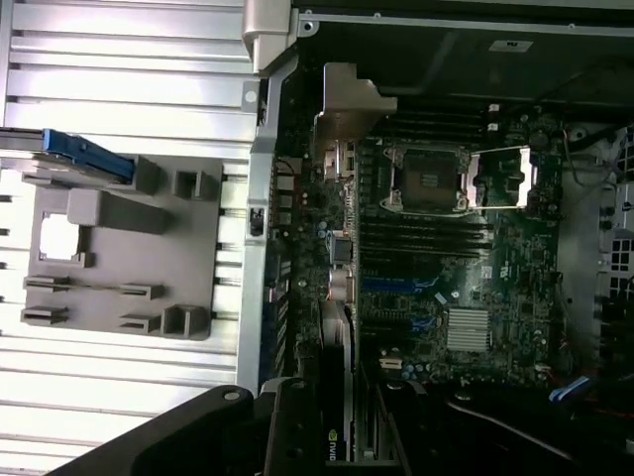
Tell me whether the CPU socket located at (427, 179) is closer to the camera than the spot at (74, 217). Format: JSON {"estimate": false}
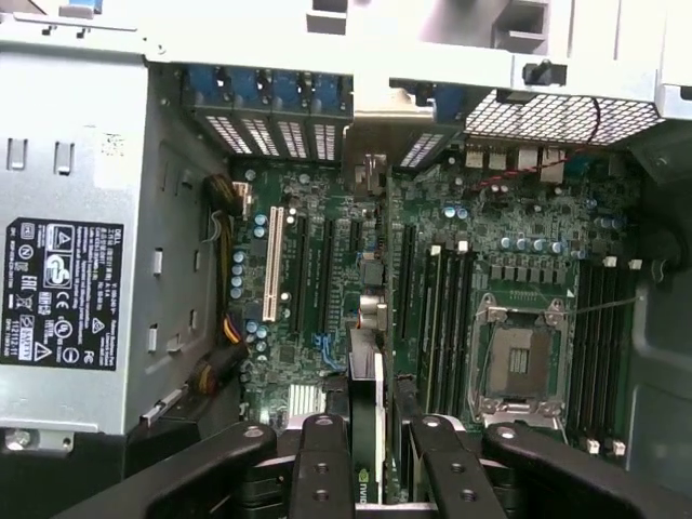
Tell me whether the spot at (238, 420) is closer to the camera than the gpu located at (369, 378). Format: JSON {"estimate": false}
